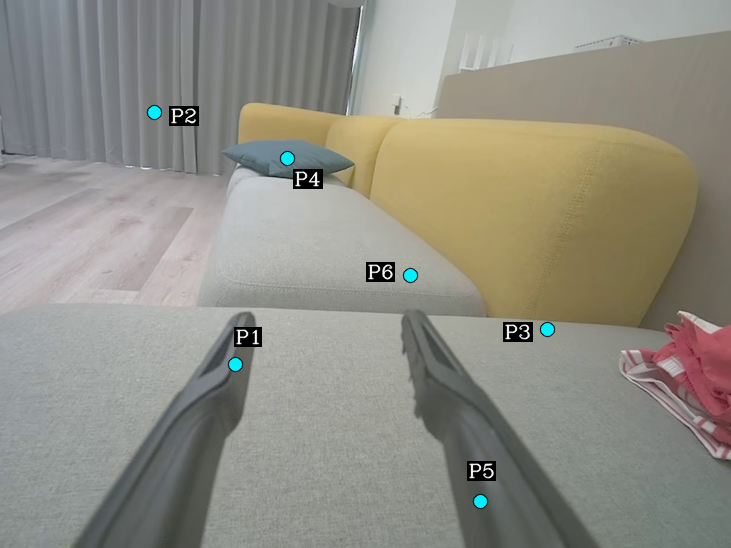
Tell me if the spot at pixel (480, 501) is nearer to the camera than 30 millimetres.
no

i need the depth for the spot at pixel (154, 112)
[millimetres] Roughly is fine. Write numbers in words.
three thousand one hundred fifty millimetres

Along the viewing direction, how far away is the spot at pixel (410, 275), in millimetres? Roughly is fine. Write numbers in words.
seven hundred fifty millimetres

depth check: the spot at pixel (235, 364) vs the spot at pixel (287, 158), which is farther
the spot at pixel (287, 158)

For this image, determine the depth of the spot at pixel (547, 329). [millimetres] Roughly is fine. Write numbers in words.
five hundred sixty-two millimetres

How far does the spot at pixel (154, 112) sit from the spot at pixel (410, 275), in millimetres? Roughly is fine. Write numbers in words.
three thousand four hundred seventeen millimetres

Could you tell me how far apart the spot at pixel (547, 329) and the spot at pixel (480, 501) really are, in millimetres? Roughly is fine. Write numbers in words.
five hundred fifty-seven millimetres

